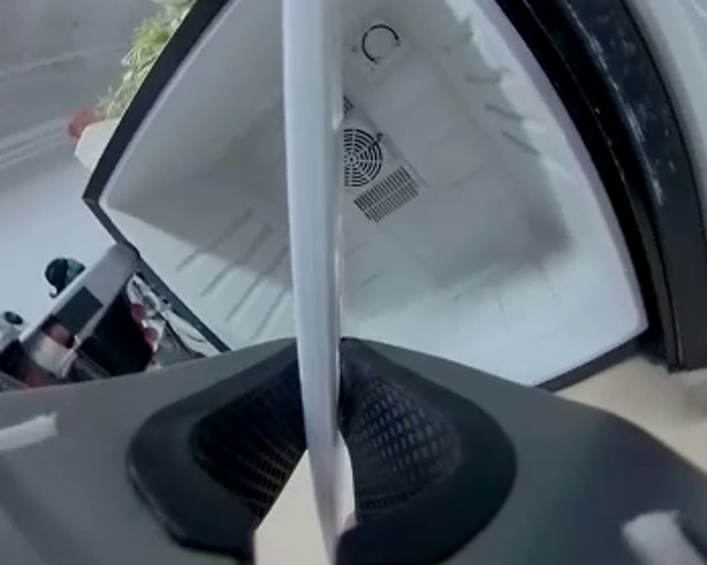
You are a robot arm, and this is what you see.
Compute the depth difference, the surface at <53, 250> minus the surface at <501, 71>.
200.6 cm.
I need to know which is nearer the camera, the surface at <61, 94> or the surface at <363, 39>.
The surface at <363, 39>.
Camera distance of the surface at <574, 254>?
33.7 cm.
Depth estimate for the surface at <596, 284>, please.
29.0 cm.
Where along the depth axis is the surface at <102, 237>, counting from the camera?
258.3 cm.
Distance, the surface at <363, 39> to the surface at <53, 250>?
338.7 cm.
